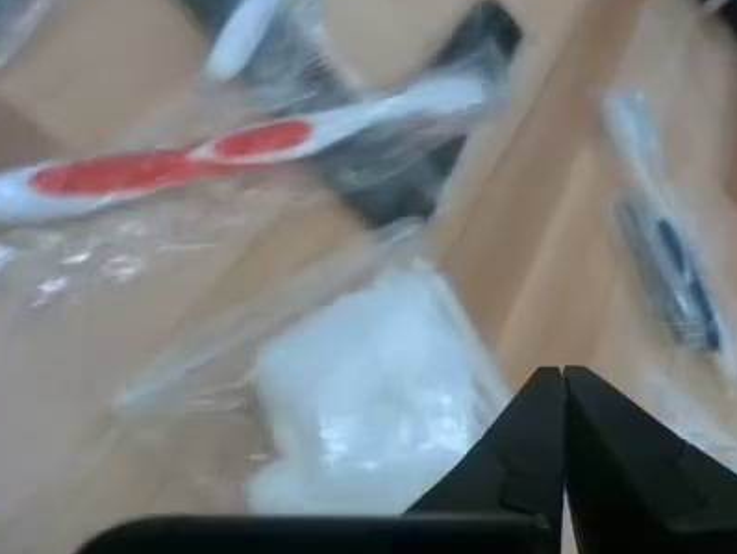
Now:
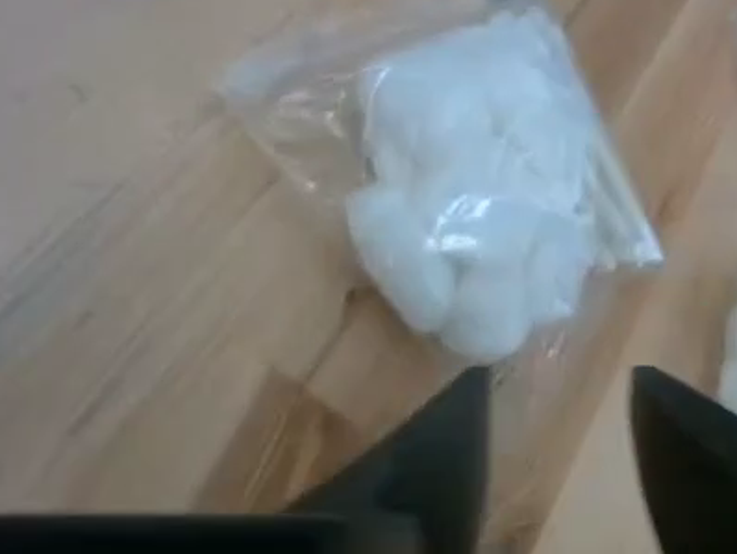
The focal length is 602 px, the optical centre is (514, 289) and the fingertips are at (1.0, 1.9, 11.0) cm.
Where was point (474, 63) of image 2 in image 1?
[362, 329]
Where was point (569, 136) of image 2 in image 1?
[455, 376]
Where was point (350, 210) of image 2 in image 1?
[250, 494]
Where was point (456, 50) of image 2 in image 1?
[344, 320]
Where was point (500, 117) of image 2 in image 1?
[391, 377]
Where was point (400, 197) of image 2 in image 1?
[298, 473]
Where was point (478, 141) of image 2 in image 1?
[371, 404]
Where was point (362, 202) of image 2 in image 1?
[261, 485]
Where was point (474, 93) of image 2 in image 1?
[364, 358]
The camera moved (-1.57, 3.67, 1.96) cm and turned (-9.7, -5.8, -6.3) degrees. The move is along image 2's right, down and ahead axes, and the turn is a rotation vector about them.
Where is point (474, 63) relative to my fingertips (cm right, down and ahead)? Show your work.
Same point in image 1: (362, 329)
Lens distortion: small
Without the rotation = (362, 329) rotated by (9.7, 5.8, 6.3) degrees = (427, 214)
Disparity in y = 214 - 63 = 151 px
Pixels from centre = 214 - 289 = -75 px
Depth = (focal length * move down - pixels from centre * move ahead) / disparity = (602 * 3.67 - (-75) * 1.96) / 151 = (2209.34 - (-147)) / 151 = 2356.34 / 151 = 15.6 cm
Right of the camera = (x - centre x) * depth / focal length = (474 - 514) * 15.6 / 602 = -1.0 cm
Down from the camera = (y - centre y) * depth / focal length = (63 - 289) * 15.6 / 602 = -5.9 cm
From the fingertips = (right, down, depth) - fingertips = (-1.0, -5.9, 15.6) - (1.0, 1.9, 11.0) = (-2.0, -7.8, 4.6) cm
Between the fingers? no
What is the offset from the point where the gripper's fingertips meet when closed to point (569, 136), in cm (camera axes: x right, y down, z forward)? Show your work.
Same point in image 1: (455, 376)
Lens distortion: small
Without the rotation = (455, 376) rotated by (9.7, 5.8, 6.3) degrees = (513, 270)
Disparity in y = 270 - 136 = 134 px
Pixels from centre = 270 - 289 = -19 px
Depth = (focal length * move down - pixels from centre * move ahead) / disparity = (602 * 3.67 - (-19) * 1.96) / 134 = (2209.34 - (-37.24)) / 134 = 2246.58 / 134 = 16.8 cm
Right of the camera = (x - centre x) * depth / focal length = (569 - 514) * 16.8 / 602 = 1.5 cm
Down from the camera = (y - centre y) * depth / focal length = (136 - 289) * 16.8 / 602 = -4.3 cm
From the fingertips = (right, down, depth) - fingertips = (1.5, -4.3, 16.8) - (1.0, 1.9, 11.0) = (0.5, -6.2, 5.8) cm
Between the fingers? no
